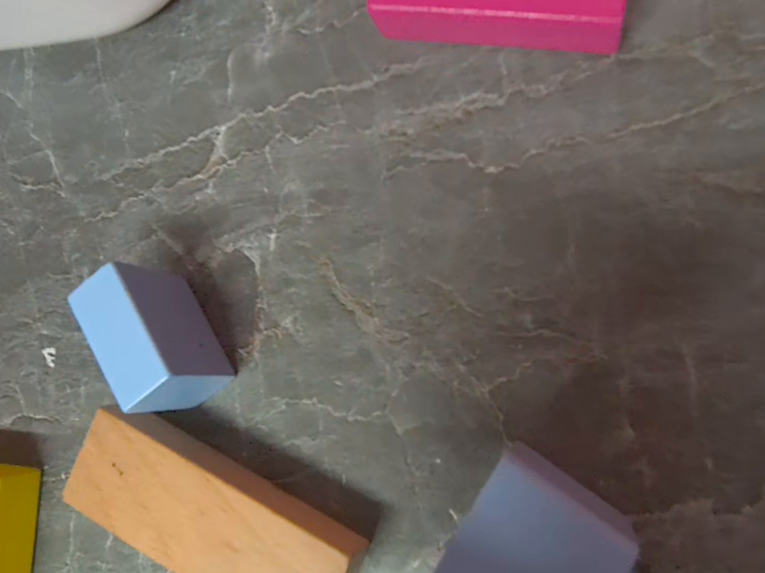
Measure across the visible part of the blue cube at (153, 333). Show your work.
Physical size ≈ 2.7 cm
Endpoints: (98, 363), (200, 309)
Apparent size = sqrt((200 - 98)^2 + (363 - 309)^2) = 115 px
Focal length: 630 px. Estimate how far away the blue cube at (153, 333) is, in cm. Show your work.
Distance = focal length * physical size / apparent size = 630 * 2.7 / 115 = 14.8 cm
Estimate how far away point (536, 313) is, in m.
0.153
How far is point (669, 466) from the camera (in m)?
0.144
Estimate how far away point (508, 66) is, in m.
0.159
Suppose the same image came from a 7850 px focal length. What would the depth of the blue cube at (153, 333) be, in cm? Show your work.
Distance = focal length * physical size / apparent size = 7850 * 2.7 / 115 = 184.3 cm
